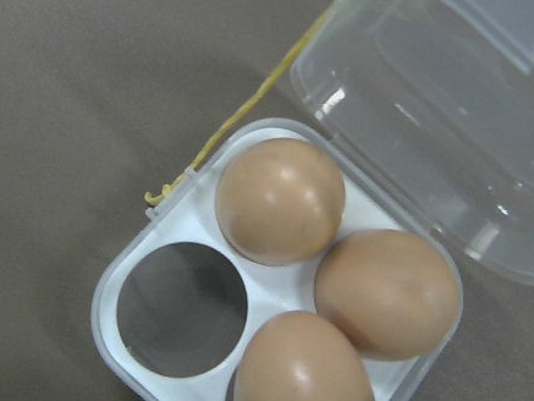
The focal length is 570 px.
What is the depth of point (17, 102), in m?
0.222
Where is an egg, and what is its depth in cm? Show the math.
Location: (301, 373)
Edge pixels: (238, 366), (364, 366)
Apparent size = 364 - 238 = 126 px
Real size: about 3.7 cm
Depth = focal length * real size / apparent size = 570 * 3.7 / 126 = 16.7 cm
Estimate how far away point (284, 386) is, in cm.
15.6
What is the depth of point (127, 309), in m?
0.208
